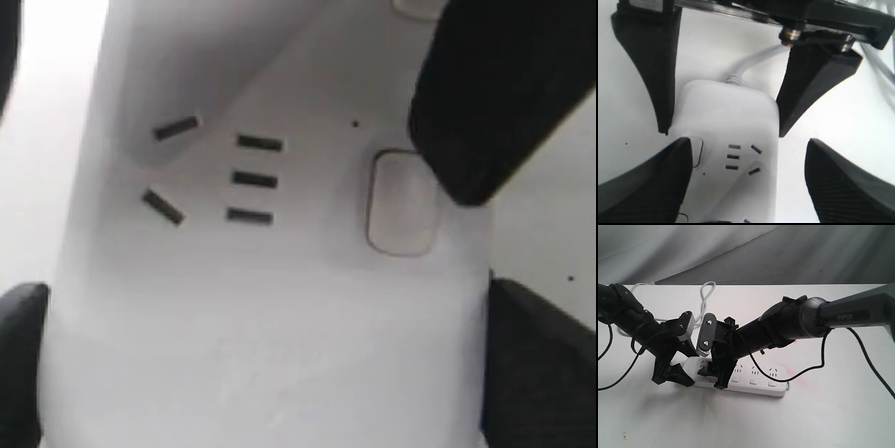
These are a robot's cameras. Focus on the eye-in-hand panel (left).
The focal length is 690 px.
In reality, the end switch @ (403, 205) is one centimetre wide.
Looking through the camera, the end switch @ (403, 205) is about eleven centimetres away.
